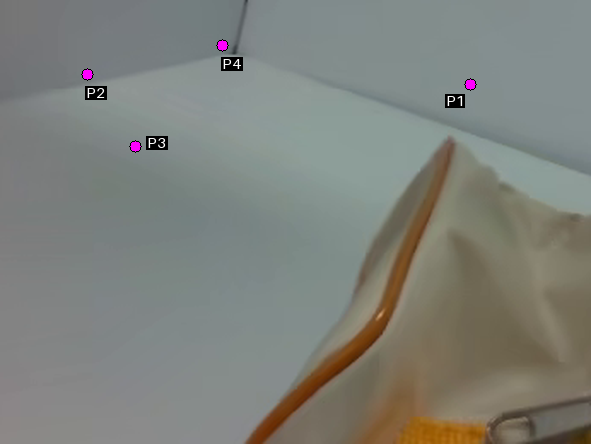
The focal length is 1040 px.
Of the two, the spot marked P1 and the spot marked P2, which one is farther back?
the spot marked P1
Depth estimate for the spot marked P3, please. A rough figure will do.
roughly 0.63 meters
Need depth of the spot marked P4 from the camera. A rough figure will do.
roughly 0.92 meters
